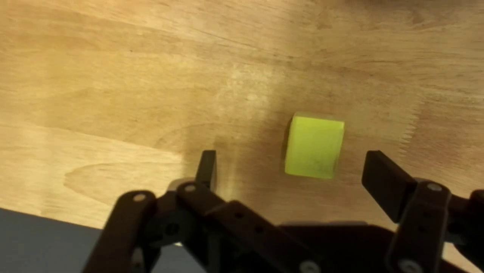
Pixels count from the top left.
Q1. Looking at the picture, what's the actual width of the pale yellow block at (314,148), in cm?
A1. Around 3.0 cm, I'd say.

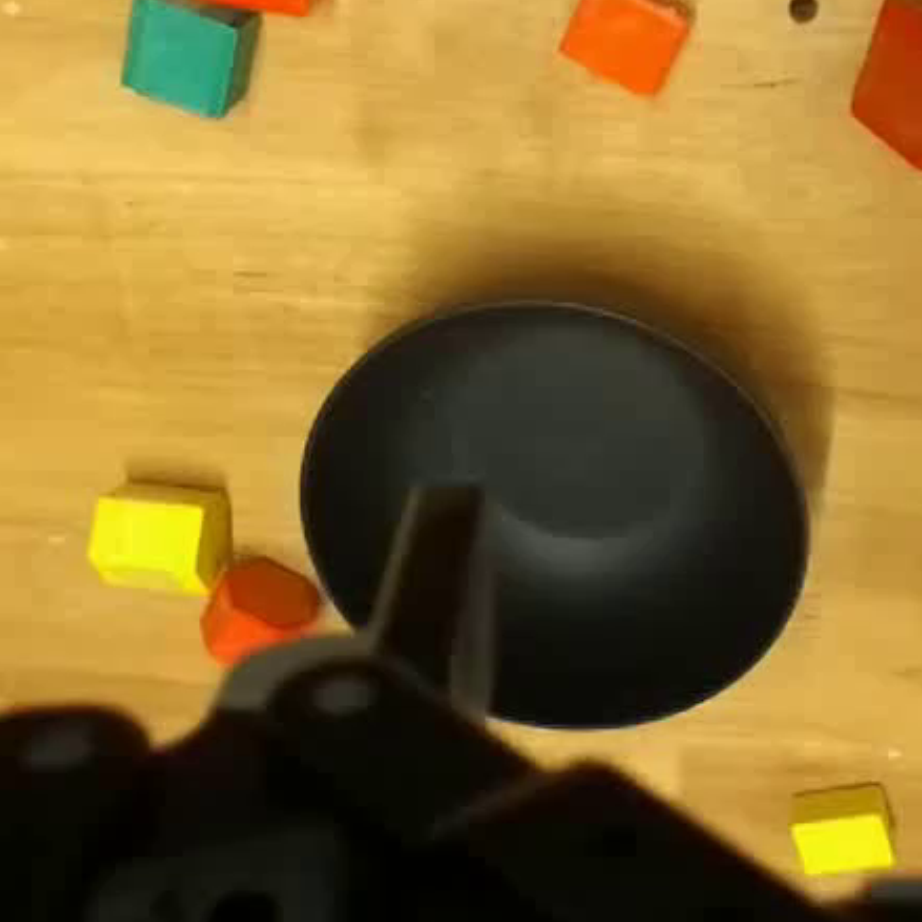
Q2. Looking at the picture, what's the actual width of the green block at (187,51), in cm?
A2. Around 4.0 cm, I'd say.

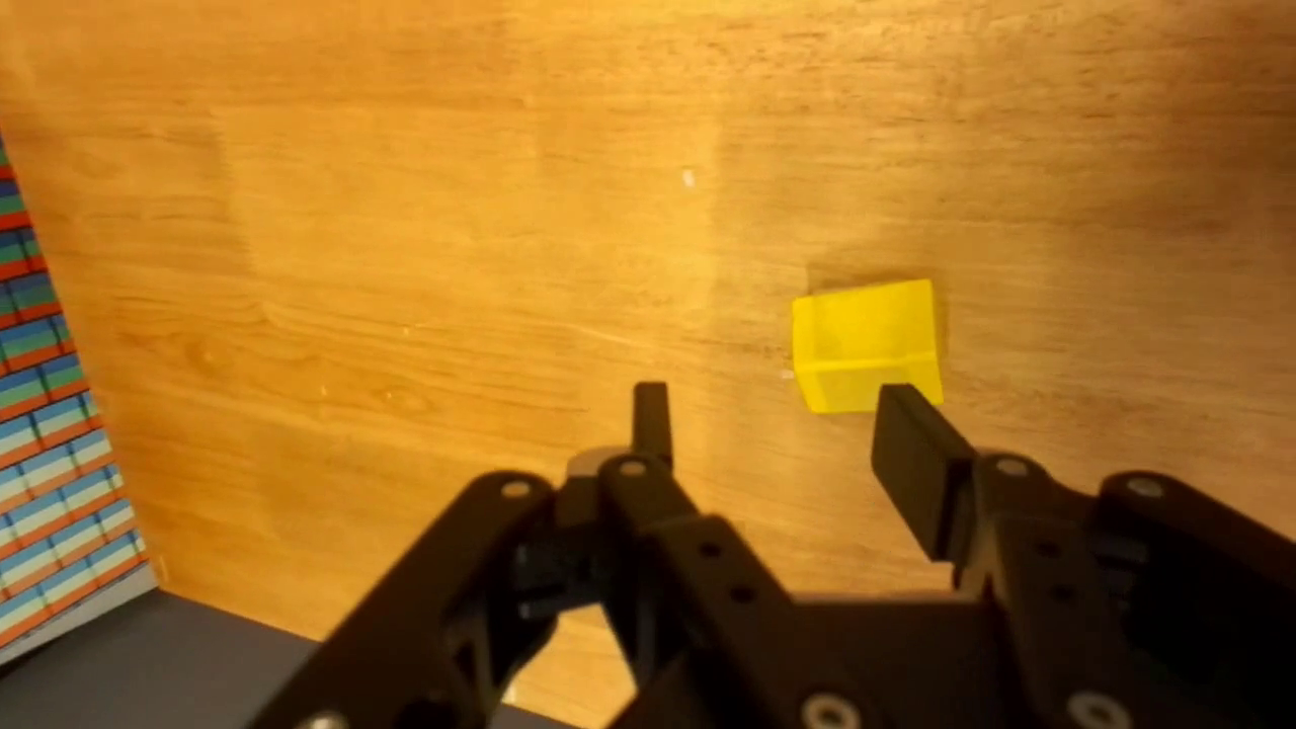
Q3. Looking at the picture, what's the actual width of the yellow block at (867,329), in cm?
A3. Around 4.5 cm, I'd say.

